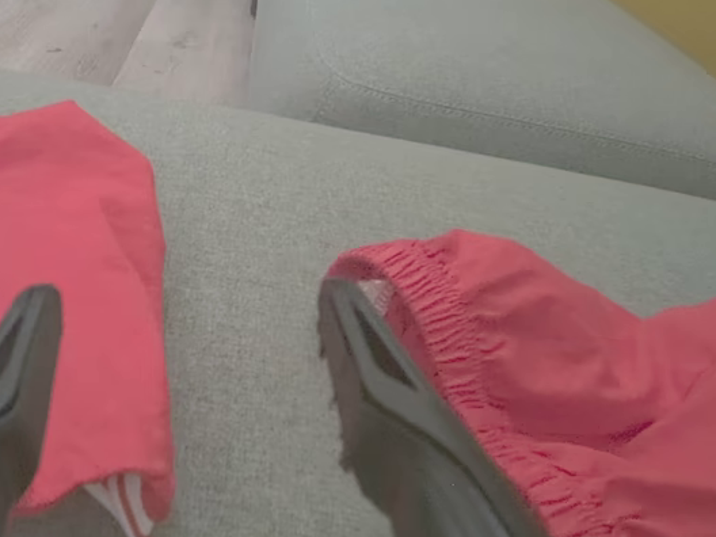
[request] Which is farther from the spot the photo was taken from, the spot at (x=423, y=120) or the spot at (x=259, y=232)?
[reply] The spot at (x=423, y=120).
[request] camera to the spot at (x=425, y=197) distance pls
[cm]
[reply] Approximately 38.8 centimetres.
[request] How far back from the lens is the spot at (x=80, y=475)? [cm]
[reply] Approximately 14.7 centimetres.
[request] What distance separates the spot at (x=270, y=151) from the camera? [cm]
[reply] Approximately 39.2 centimetres.
